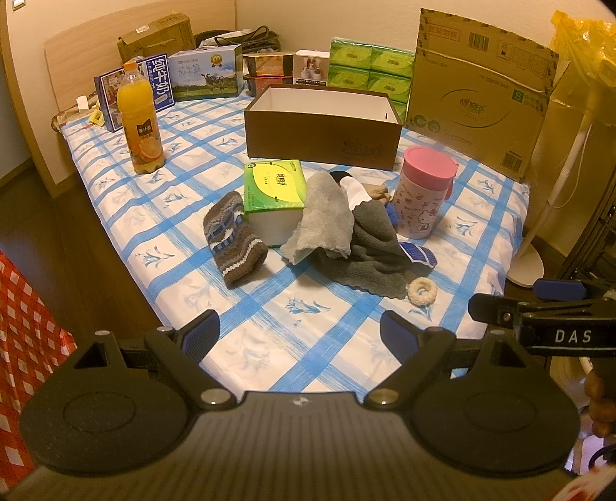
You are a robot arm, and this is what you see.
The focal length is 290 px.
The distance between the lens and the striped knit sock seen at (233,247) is 412 mm.
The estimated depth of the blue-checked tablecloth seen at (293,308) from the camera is 376 mm.
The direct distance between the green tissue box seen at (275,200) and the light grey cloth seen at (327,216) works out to 81 mm.
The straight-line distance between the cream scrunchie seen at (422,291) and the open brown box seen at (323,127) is 384 mm.
